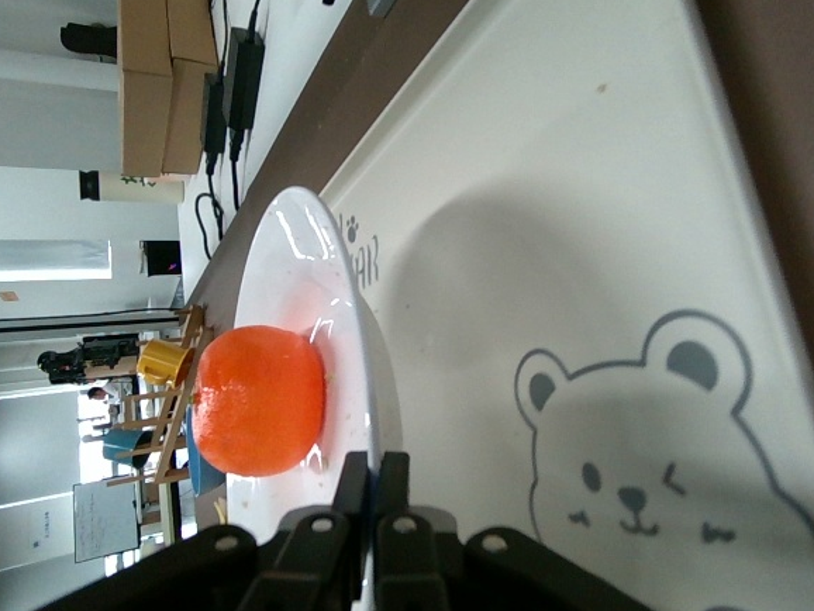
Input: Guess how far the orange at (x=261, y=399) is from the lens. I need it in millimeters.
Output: 234 millimeters
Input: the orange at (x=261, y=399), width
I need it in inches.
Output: 2.3 inches
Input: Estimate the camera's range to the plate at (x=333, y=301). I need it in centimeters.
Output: 23.9 centimeters
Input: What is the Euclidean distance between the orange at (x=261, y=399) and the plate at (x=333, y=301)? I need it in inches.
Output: 2.0 inches
